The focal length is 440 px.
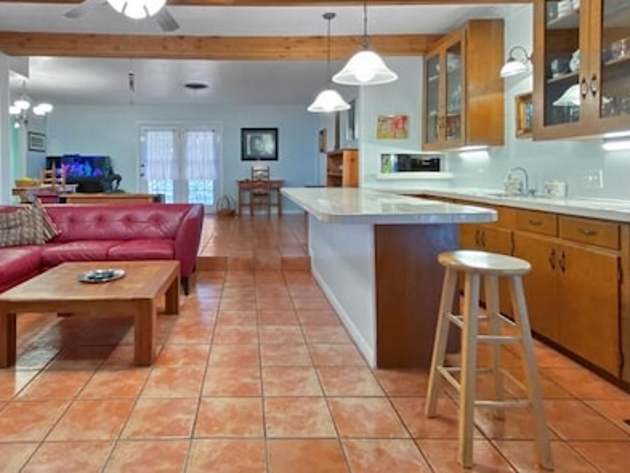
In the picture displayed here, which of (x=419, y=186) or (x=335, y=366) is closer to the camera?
(x=335, y=366)

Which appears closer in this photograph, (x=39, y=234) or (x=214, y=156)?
(x=39, y=234)

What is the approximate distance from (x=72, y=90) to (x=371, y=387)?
23.6ft

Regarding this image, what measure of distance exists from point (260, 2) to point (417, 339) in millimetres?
2549

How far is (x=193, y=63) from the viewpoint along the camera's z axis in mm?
5459

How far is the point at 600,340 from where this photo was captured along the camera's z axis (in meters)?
2.47

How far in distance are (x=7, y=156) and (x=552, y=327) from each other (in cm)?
511

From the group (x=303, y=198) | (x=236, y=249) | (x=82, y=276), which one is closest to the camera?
(x=82, y=276)

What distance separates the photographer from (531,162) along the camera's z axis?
375 cm

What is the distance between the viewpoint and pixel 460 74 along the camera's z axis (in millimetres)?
4202

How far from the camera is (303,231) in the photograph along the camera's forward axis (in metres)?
6.48

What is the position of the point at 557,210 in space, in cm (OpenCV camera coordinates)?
(130, -17, 263)

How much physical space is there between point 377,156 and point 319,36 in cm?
153

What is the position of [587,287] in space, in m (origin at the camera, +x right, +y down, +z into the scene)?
(1.35, 0.23, 2.50)

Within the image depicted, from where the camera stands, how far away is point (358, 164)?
5.48m

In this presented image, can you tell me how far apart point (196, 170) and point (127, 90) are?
2458 millimetres

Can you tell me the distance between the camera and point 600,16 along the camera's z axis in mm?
2479

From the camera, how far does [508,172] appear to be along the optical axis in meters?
4.06

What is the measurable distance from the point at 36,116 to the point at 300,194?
748 cm

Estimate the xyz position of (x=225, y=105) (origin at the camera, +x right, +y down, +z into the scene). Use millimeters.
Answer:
(-1948, -2847, 8955)

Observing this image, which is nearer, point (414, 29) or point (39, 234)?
point (39, 234)

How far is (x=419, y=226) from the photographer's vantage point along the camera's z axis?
2424mm

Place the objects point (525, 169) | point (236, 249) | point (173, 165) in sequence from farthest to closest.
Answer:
point (173, 165) → point (236, 249) → point (525, 169)
